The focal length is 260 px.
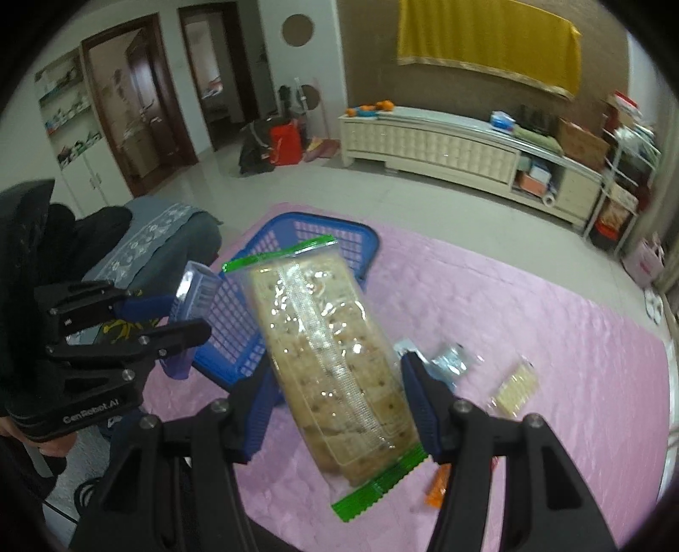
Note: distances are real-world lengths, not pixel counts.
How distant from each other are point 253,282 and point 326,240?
46 mm

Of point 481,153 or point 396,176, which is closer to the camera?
point 481,153

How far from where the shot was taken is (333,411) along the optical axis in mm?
91

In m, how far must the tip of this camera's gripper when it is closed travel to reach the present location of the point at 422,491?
0.243

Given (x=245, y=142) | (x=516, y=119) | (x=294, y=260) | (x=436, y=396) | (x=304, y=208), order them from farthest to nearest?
(x=245, y=142)
(x=516, y=119)
(x=304, y=208)
(x=294, y=260)
(x=436, y=396)

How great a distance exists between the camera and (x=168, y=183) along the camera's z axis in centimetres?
215.7

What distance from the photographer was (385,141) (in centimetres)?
142.6

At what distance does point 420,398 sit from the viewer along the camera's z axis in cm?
8.5

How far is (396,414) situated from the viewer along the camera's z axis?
3.85 inches

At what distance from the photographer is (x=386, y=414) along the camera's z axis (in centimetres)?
9.6

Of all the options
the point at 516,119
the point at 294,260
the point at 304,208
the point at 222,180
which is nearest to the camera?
the point at 294,260

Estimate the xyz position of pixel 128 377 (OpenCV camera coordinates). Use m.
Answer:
(-0.091, 0.038, 0.079)

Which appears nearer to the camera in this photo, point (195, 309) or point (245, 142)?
point (195, 309)

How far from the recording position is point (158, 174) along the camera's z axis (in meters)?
2.480

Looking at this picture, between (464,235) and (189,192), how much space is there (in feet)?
6.990

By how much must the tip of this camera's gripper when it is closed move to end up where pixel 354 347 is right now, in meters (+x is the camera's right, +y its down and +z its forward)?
(0.005, -0.011, -0.022)

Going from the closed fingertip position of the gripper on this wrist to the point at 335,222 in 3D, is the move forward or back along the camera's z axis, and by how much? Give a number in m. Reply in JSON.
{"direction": "forward", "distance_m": 0.227}

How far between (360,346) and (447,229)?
124.7cm

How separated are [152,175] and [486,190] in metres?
3.683

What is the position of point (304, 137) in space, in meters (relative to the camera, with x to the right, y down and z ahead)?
(-0.287, -1.215, 1.834)

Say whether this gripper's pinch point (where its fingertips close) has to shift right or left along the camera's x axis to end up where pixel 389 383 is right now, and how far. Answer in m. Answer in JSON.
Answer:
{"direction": "right", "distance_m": 0.020}

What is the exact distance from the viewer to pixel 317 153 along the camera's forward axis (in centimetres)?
187.4

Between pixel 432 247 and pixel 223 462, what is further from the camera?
pixel 432 247

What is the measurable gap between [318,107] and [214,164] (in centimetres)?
122.6

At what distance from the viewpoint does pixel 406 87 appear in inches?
53.22

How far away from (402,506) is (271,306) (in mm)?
286

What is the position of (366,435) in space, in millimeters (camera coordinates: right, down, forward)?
(10, 58, 89)
